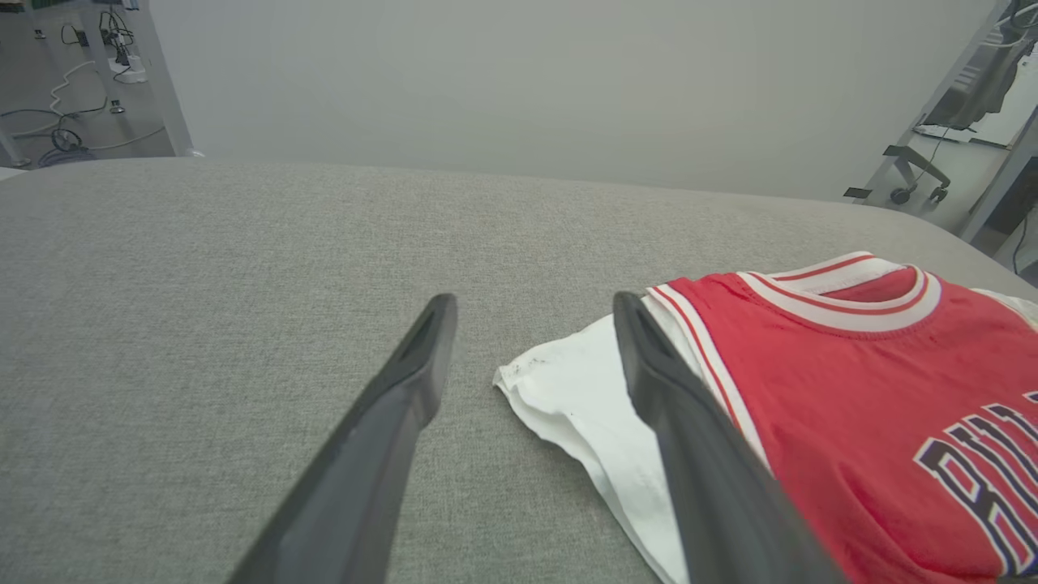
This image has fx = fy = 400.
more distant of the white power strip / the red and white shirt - the white power strip
